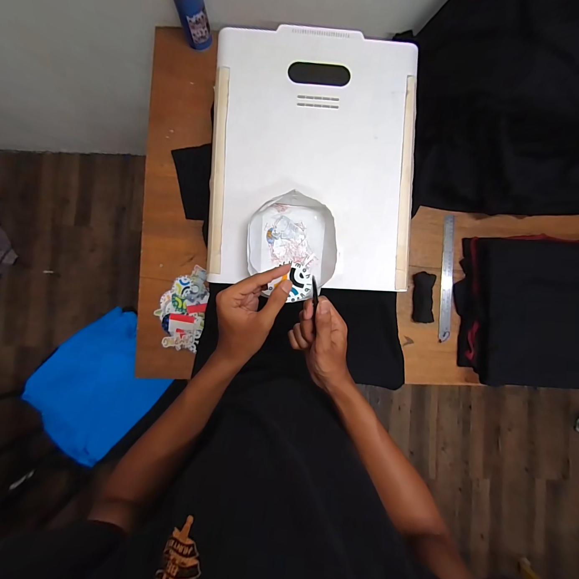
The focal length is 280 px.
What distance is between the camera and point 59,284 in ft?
4.769

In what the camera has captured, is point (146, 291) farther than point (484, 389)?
No

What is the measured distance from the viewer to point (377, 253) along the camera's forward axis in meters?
0.551

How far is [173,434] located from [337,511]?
212 mm

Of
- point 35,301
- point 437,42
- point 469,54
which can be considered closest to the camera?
point 469,54

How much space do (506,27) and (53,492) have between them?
2.085 meters

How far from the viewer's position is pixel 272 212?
1.783 ft

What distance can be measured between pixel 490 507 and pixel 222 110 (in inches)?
86.29

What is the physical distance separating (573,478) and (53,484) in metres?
2.631

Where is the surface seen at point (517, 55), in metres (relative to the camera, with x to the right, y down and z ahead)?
(0.379, -0.388, 0.464)

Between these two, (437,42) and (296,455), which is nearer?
(296,455)

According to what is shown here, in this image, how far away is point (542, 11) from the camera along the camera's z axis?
433mm

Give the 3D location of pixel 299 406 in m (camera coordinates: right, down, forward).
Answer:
(0.015, 0.177, 0.421)

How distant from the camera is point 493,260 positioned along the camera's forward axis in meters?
0.659

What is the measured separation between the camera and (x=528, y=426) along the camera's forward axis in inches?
59.59

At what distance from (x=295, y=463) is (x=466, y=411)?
1585mm

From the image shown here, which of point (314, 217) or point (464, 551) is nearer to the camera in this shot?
point (314, 217)

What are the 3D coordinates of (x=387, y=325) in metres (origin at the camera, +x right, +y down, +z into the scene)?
(0.234, 0.085, 0.667)

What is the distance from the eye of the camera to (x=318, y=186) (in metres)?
0.555

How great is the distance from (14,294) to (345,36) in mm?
1842

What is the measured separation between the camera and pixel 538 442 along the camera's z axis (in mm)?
1517

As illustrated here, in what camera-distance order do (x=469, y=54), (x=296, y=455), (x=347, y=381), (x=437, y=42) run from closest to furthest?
1. (x=296, y=455)
2. (x=347, y=381)
3. (x=469, y=54)
4. (x=437, y=42)

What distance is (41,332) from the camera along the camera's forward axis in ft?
4.710
